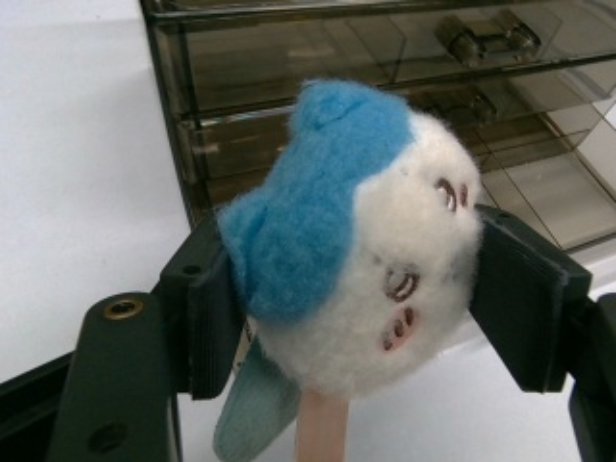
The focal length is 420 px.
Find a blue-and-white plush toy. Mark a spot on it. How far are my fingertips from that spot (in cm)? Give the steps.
Where the fingertips would meet: at (366, 238), depth: about 11.2 cm
Blue-and-white plush toy: at (359, 235), depth: about 6.9 cm
Forward = object depth - fingertip depth = 6.9 - 11.2 = -4.3 cm
Right of the fingertips: about -0.5 cm
Down from the fingertips: about -0.1 cm
Distance = sqrt(forward^2 + right^2 + down^2) = sqrt((-4.3)^2 + (-0.5)^2 + (-0.1)^2) = 4.3 cm
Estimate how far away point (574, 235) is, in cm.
21.8
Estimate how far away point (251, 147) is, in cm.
15.3
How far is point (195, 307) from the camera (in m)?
0.068
